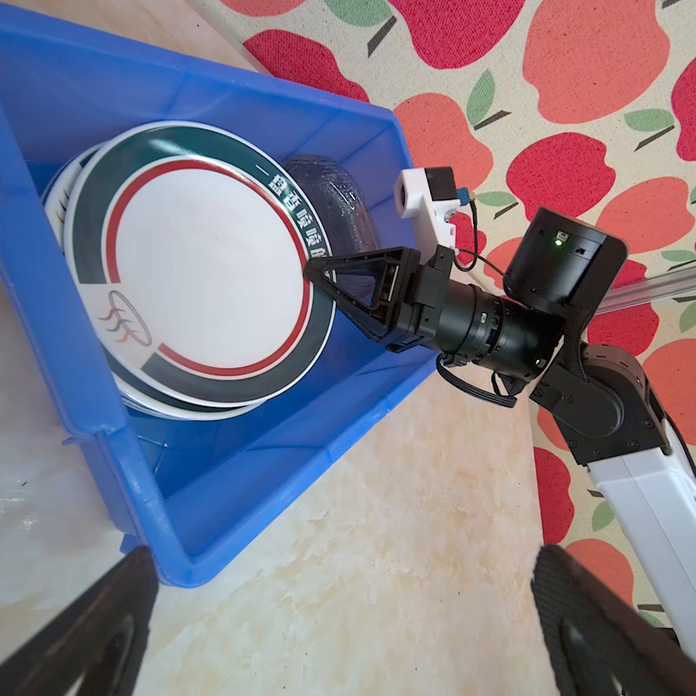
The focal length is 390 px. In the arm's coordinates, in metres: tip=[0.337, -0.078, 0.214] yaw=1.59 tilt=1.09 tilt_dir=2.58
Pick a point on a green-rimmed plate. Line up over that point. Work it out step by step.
Green-rimmed plate: pixel (195, 233)
Going straight down, the gripper lands at: (158, 540)
Error right in the picture ≈ 0.013 m
Error up in the picture ≈ 0.172 m
Picture right, in the arm's axes = (cos(yaw), sin(yaw)) = (cos(1.59), sin(1.59)) = (-0.019, 1.000)
Picture up, in the arm's axes = (-sin(yaw), cos(yaw)) = (-1.000, -0.019)
Move = error right · picture right + error up · picture up = 0.013 · (-0.019, 1.000) + 0.172 · (-1.000, -0.019) = (-0.172, 0.010) m
Goal = tip + move = (0.337, -0.078) + (-0.172, 0.010) = (0.165, -0.068) m
Length of the move = √((-0.172)² + 0.010²) = 0.172 m
Lined up before the move (within 0.02 m)? 0.172 ≥ 0.02, so no
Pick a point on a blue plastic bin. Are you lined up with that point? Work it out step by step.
Blue plastic bin: pixel (48, 85)
Going straight down, the gripper lands at: (158, 540)
Error right in the picture ≈ -0.078 m
Error up in the picture ≈ 0.193 m
Picture right, in the arm's axes = (cos(yaw), sin(yaw)) = (cos(1.59), sin(1.59)) = (-0.019, 1.000)
Picture up, in the arm's axes = (-sin(yaw), cos(yaw)) = (-1.000, -0.019)
Move = error right · picture right + error up · picture up = -0.078 · (-0.019, 1.000) + 0.193 · (-1.000, -0.019) = (-0.192, -0.082) m
Goal = tip + move = (0.337, -0.078) + (-0.192, -0.082) = (0.145, -0.160) m
Length of the move = √((-0.192)² + (-0.082)²) = 0.209 m
Lined up (within 0.02 m)? 0.209 ≥ 0.02, so no
